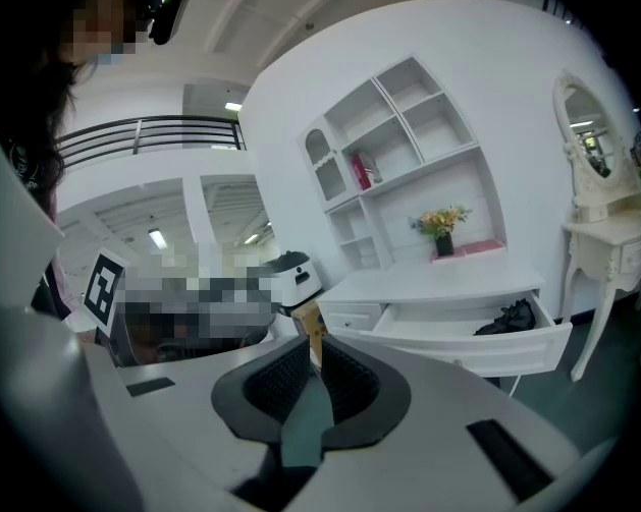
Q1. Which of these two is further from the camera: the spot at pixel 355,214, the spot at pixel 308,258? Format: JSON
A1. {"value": "spot at pixel 308,258"}

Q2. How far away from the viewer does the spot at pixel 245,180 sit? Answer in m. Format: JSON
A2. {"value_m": 2.00}

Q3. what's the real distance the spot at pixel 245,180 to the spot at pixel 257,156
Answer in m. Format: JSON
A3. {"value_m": 0.42}

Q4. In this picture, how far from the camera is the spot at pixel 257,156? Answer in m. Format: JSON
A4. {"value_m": 1.76}

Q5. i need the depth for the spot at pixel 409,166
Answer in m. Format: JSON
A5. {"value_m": 0.83}

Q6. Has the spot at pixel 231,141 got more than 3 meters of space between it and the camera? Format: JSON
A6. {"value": false}

